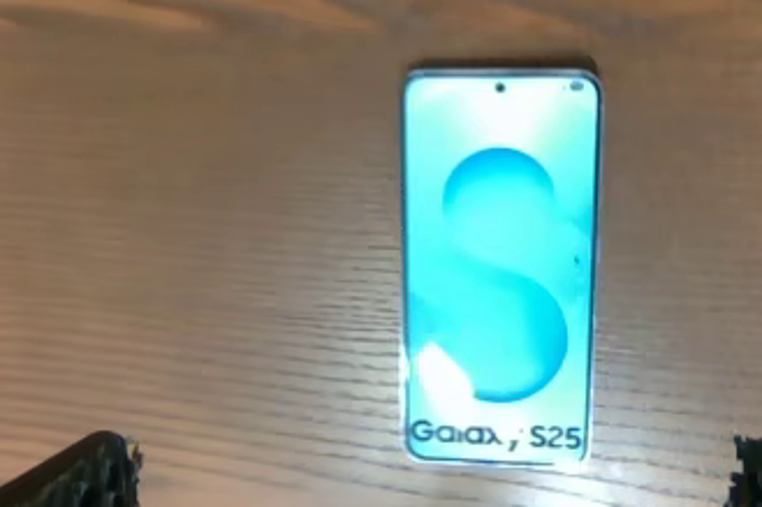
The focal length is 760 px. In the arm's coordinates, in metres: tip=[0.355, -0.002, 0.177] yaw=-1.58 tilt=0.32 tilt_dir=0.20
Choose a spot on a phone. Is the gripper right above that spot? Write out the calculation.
Phone: pixel (499, 121)
Going straight down, the gripper lands at: (461, 239)
Offset right in the picture ≈ 0.013 m
Offset up in the picture ≈ 0.041 m
Picture right, in the arm's axes = (cos(yaw), sin(yaw)) = (cos(-1.58), sin(-1.58)) = (-0.009, -1.000)
Picture up, in the arm's axes = (-sin(yaw), cos(yaw)) = (1.000, -0.009)
Move = offset right × picture right + offset up × picture up = 0.013 × (-0.009, -1.000) + 0.041 × (1.000, -0.009) = (0.041, -0.013) m
Goal = tip + move = (0.355, -0.002) + (0.041, -0.013) = (0.396, -0.015) m
Distance to move = √(0.041² + (-0.013)²) = 0.043 m
Lined up (within 0.02 m)? 0.043 ≥ 0.02, so no
